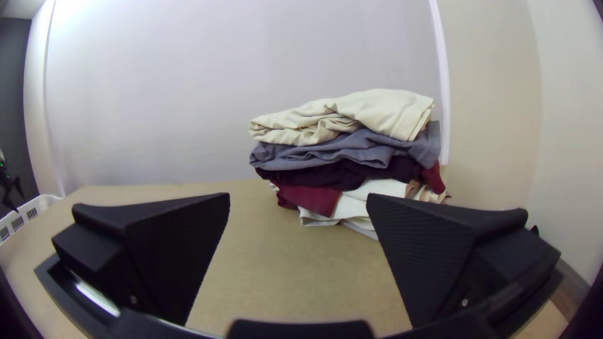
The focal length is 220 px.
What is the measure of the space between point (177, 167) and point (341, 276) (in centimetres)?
62.2

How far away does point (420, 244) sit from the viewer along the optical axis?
0.198 feet

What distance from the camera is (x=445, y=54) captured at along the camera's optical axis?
1.917 feet

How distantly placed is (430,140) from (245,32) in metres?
0.550

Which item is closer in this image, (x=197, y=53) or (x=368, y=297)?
(x=368, y=297)

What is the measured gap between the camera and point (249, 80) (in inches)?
23.00

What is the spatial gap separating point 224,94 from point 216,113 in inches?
2.41

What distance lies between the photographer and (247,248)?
0.287 m

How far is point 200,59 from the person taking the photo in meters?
0.557

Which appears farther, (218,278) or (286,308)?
(218,278)

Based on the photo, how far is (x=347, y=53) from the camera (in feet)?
1.914

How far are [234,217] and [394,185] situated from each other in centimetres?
28.7

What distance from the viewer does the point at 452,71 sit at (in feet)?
1.891

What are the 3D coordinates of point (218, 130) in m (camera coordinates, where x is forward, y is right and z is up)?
(0.612, -0.248, 0.041)

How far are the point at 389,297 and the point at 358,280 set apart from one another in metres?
0.045

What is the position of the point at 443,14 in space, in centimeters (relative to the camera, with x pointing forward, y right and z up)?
(53.5, 50.1, 45.7)

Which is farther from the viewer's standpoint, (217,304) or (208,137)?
(208,137)

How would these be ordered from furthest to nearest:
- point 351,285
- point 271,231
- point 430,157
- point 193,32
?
point 193,32 → point 271,231 → point 430,157 → point 351,285

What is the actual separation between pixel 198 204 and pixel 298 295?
194 mm

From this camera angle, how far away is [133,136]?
59.3 cm

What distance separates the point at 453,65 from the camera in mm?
565

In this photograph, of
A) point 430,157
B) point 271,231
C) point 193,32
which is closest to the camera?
point 430,157

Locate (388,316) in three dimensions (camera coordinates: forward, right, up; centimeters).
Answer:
(14.7, 8.4, -16.9)
